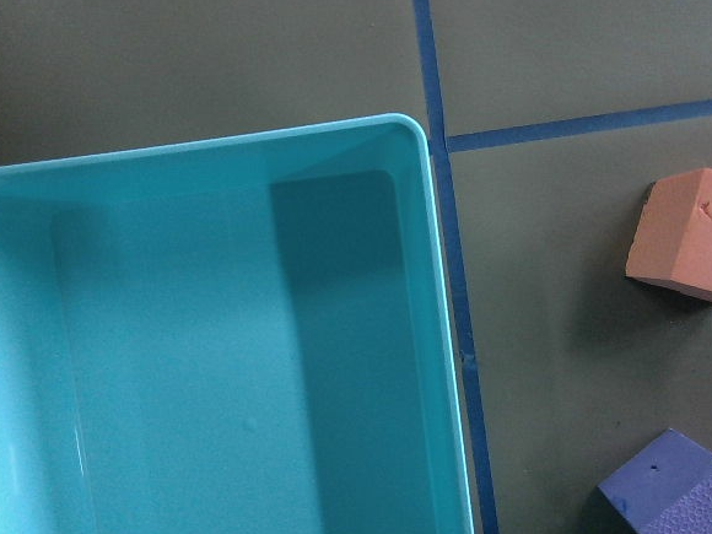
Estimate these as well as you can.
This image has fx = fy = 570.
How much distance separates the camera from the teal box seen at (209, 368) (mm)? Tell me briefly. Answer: The teal box seen at (209, 368) is at a depth of 367 mm.
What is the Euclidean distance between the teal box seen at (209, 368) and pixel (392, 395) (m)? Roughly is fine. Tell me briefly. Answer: The distance from the teal box seen at (209, 368) to pixel (392, 395) is 0.12 m.
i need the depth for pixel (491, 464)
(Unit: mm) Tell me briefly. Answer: In camera coordinates, pixel (491, 464) has a depth of 366 mm.
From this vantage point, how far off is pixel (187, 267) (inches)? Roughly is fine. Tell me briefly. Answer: Pixel (187, 267) appears at a camera distance of 14 in.
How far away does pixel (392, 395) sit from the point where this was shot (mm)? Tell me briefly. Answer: From the viewpoint of this photo, pixel (392, 395) is 364 mm away.
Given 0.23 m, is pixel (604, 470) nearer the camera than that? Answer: Nope.
